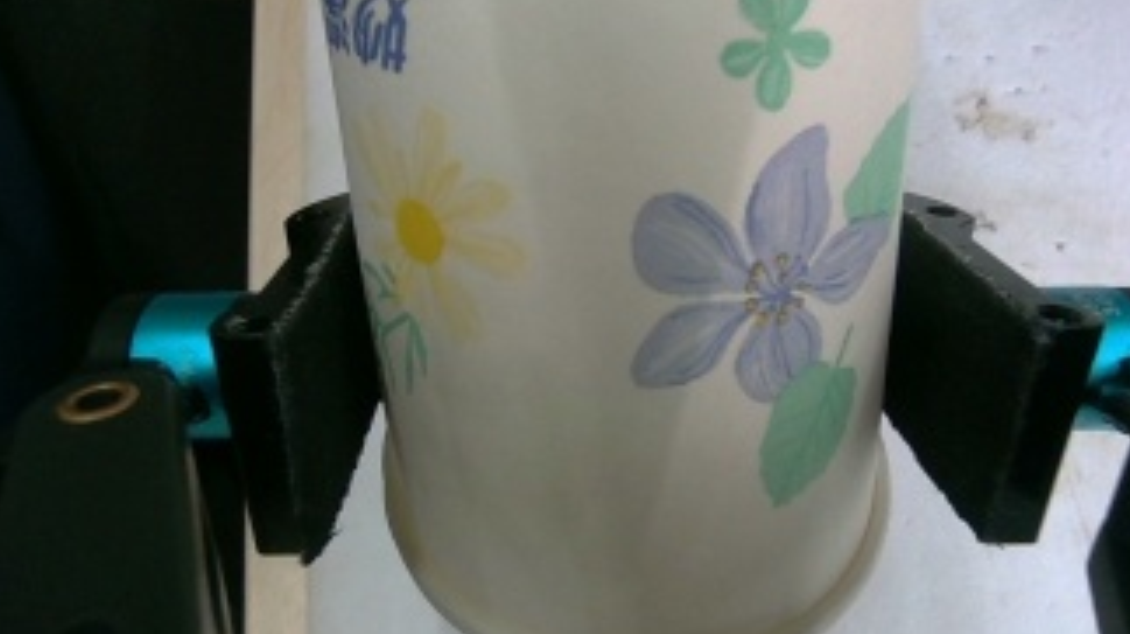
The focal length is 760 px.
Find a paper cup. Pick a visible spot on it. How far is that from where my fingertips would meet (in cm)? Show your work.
Where the fingertips would meet: at (619, 327), depth ≈ 11.2 cm
Paper cup: at (624, 33), depth ≈ 5.9 cm
Forward = object depth − fingertip depth = 5.9 − 11.2 = -5.3 cm
Right of the fingertips ≈ -0.4 cm
Down from the fingertips ≈ -2.6 cm
Straight-line distance = √(forward² + right² + down²) = √((-5.3)² + (-0.4)² + (-2.6)²) = 5.9 cm
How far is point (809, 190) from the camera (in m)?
0.067
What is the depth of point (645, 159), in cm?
6.2
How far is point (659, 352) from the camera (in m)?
0.070
